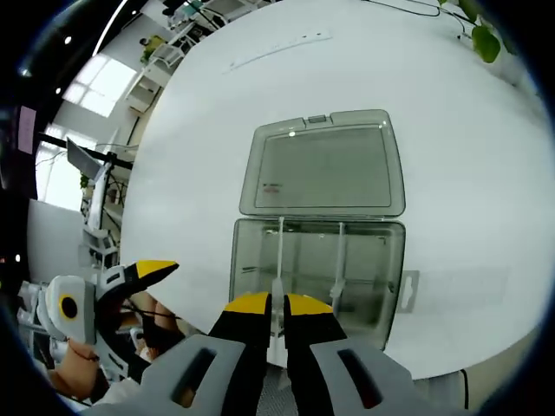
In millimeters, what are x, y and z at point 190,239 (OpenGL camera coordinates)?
(-152, -48, -290)

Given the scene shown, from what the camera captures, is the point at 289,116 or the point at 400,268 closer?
the point at 400,268

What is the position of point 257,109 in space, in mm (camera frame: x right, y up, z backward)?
(-34, 172, -272)

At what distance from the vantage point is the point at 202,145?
12.69 inches

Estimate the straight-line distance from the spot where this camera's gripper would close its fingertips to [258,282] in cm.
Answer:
9.9

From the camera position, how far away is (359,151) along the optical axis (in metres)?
0.17

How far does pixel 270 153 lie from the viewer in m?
0.21

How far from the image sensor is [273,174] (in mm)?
204

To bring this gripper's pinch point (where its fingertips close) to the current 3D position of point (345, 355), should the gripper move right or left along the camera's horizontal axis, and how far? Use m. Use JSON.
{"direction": "right", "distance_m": 0.021}

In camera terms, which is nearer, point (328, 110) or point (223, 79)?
point (328, 110)

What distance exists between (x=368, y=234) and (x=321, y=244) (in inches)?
2.03

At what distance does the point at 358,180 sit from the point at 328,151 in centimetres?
4.7

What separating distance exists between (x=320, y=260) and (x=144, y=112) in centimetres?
513.5

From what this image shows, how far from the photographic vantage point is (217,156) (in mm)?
293

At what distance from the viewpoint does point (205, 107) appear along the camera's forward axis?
352 mm

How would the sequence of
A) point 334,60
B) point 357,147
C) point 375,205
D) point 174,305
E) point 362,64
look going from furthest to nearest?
point 174,305 > point 334,60 > point 362,64 > point 357,147 > point 375,205

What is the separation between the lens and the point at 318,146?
189 millimetres

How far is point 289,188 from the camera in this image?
19.1 cm

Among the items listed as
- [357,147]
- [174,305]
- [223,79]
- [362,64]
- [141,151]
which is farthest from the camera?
[141,151]

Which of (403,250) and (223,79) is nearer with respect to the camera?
(403,250)

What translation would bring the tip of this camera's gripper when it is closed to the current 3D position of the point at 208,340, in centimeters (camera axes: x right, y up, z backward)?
(-3.0, 1.3, 7.2)

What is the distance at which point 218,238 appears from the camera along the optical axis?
259mm

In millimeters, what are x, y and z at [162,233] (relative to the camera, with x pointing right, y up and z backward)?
(-250, -47, -339)

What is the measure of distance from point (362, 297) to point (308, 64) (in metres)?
0.36

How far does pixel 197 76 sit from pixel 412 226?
0.68m

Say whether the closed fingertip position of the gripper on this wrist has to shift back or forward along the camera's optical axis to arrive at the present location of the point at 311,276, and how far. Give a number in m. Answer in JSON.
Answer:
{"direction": "forward", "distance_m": 0.064}

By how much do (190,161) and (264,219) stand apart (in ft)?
0.82
